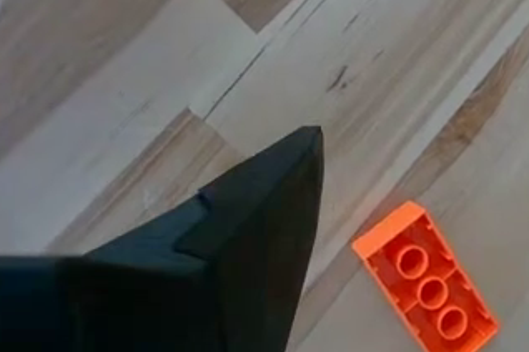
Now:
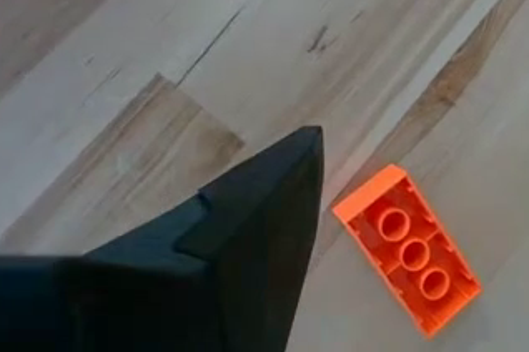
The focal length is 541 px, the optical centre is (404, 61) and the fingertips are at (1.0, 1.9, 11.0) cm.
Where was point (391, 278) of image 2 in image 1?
[409, 316]
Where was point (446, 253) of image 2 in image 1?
[464, 291]
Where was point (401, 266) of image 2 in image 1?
[419, 304]
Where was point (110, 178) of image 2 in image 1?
[136, 210]
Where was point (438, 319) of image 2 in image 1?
out of view
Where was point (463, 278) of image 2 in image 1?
[480, 317]
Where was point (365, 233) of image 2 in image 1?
[383, 270]
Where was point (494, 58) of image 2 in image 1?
[511, 97]
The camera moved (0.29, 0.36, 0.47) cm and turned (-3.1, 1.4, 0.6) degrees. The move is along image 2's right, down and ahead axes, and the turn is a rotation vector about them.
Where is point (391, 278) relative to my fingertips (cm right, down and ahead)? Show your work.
Match in image 1: (409, 316)
Lens distortion: small
Without the rotation = (409, 316) rotated by (3.1, -1.4, -0.6) degrees = (398, 281)
Parallax in x = 398 - 391 = 7 px, too small to triangulate
Estimated depth ~ 21.9 cm
Right of the camera = (x - centre x) * depth / focal length = (391 - 404) * 21.9 / 541 = -0.5 cm
Down from the camera = (y - centre y) * depth / focal length = (278 - 61) * 21.9 / 541 = 8.8 cm
Offset = (right, down, depth) - fingertips = (-0.5, 8.8, 21.9) - (1.0, 1.9, 11.0) = (-1.5, 6.9, 10.9) cm
Between the fingers? no
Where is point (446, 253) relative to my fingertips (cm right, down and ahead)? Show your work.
Match in image 1: (464, 291)
Lens distortion: small
Without the rotation = (464, 291) rotated by (3.1, -1.4, -0.6) degrees = (452, 256)
Parallax in x = 452 - 446 = 6 px, too small to triangulate
Estimated depth ~ 22.8 cm
Right of the camera = (x - centre x) * depth / focal length = (446 - 404) * 22.8 / 541 = 1.8 cm
Down from the camera = (y - centre y) * depth / focal length = (253 - 61) * 22.8 / 541 = 8.1 cm
Offset = (right, down, depth) - fingertips = (1.8, 8.1, 22.8) - (1.0, 1.9, 11.0) = (0.8, 6.2, 11.8) cm
Between the fingers? no
